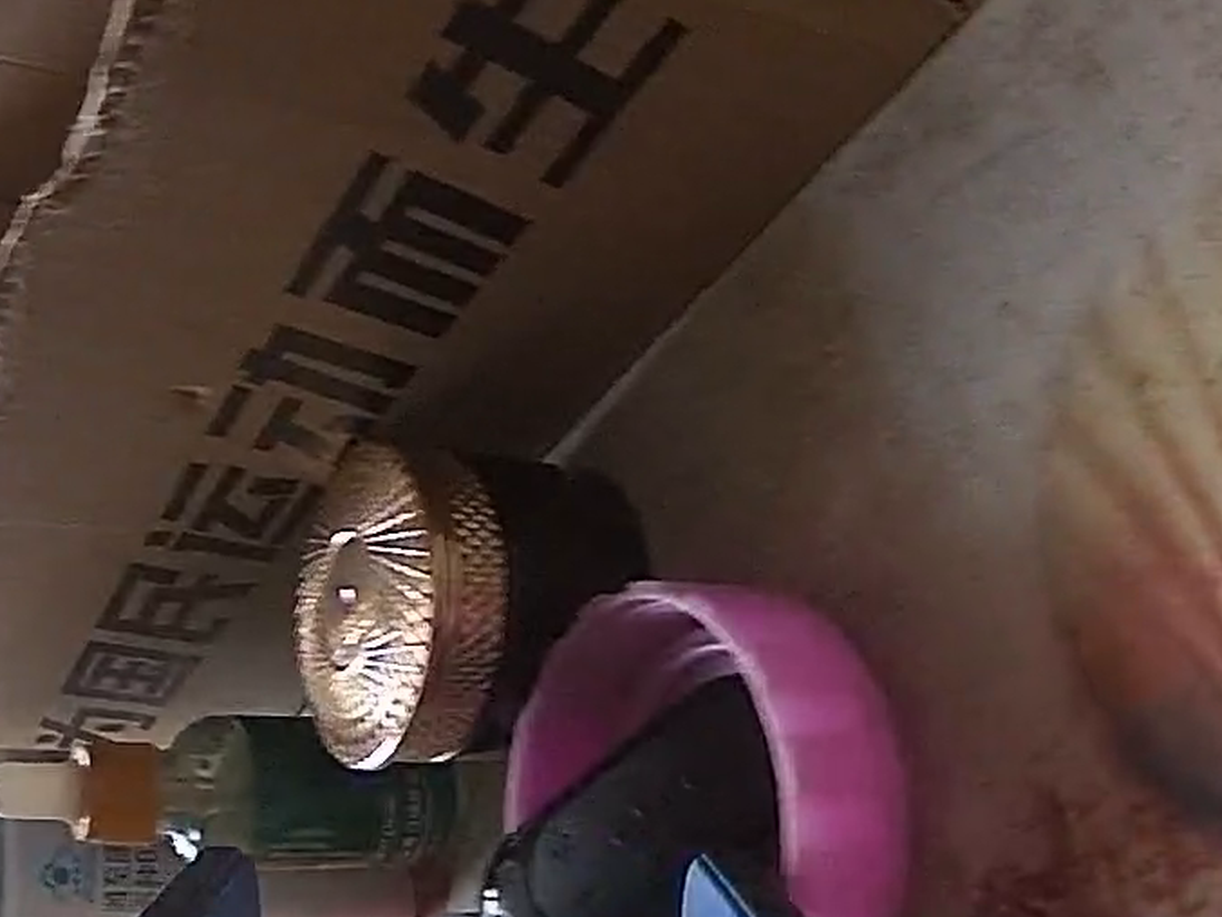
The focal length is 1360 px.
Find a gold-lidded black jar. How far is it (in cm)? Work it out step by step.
Position in the image: (440, 579)
Edges: (447, 758), (488, 458)
Size in pixels = √((488 − 447)² + (758 − 458)²) = 303 px
Actual size ≈ 5.3 cm
Distance = focal length × actual size ÷ size in pixels = 1360 × 5.3 ÷ 303 = 23.8 cm
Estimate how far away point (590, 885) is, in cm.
17.5
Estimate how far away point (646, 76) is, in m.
0.178
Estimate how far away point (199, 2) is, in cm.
15.0
